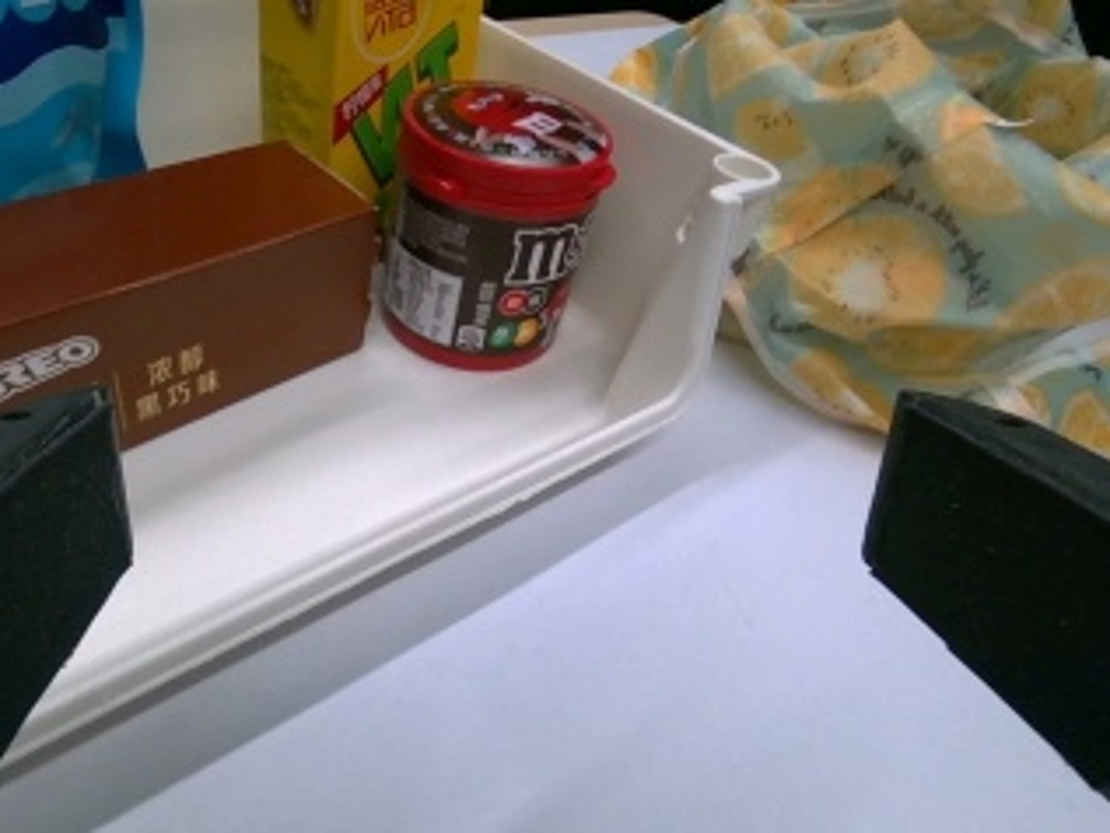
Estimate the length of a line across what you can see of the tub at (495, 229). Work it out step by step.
Real size ≈ 9.0 cm
Opposite edges: (476, 367), (517, 87)
Size in the image = √((517 − 476)² + (367 − 87)²) = 283 px
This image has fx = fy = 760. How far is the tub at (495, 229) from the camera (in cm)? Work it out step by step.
Depth = focal length × real size ÷ size in the image = 760 × 9.0 ÷ 283 = 24.2 cm
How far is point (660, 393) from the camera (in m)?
0.226
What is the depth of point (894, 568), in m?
0.089
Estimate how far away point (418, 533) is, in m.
0.179
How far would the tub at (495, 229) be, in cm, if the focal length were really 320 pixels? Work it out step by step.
Depth = focal length × real size ÷ size in the image = 320 × 9.0 ÷ 283 = 10.2 cm
